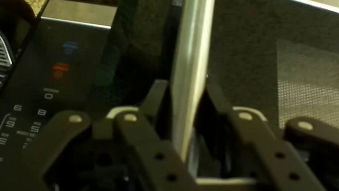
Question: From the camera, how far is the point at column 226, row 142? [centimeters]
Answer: About 13.8 centimeters.

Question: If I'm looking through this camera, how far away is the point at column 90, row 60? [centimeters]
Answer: I'd say 27.8 centimeters.

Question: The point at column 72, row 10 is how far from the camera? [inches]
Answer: Depth: 12.0 inches.

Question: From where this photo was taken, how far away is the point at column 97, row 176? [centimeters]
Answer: Around 12.0 centimeters.

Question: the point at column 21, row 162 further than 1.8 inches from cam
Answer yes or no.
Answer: yes

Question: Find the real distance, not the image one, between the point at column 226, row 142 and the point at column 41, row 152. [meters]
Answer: Roughly 0.068 meters in a straight line.

